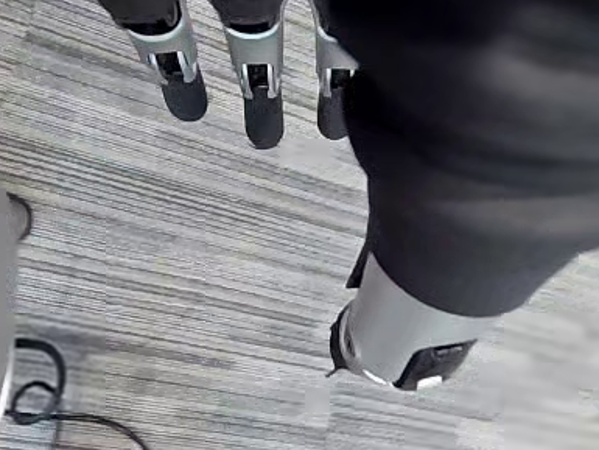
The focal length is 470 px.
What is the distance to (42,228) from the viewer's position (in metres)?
0.54

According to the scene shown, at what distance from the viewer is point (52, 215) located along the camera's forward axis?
0.54 m

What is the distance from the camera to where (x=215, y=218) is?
59.3 centimetres

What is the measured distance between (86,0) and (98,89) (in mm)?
102

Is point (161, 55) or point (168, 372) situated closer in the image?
point (161, 55)

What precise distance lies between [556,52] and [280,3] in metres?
0.09

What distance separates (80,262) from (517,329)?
2.078ft

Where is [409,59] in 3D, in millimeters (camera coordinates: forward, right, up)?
(67, 16, 24)

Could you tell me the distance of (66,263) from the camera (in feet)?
1.81

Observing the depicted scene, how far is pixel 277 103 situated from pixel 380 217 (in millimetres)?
96

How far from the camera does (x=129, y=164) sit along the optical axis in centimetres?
56.4

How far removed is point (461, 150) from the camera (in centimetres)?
7.3

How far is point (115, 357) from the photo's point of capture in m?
0.57

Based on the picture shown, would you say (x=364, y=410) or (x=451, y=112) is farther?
(x=364, y=410)

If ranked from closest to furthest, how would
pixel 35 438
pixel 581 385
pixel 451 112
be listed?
1. pixel 451 112
2. pixel 35 438
3. pixel 581 385

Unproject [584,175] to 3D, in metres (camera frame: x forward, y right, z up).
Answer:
(0.076, 0.047, 0.008)

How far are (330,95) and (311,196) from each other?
46.9 cm

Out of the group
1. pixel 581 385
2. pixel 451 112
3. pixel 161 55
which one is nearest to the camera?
pixel 451 112

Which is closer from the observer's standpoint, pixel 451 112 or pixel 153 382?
pixel 451 112

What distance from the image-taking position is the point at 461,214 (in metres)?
0.08

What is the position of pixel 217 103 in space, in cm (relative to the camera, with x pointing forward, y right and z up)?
(58.7, -10.2, 15.2)

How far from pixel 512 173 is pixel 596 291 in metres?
0.84

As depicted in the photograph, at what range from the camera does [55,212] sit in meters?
0.55
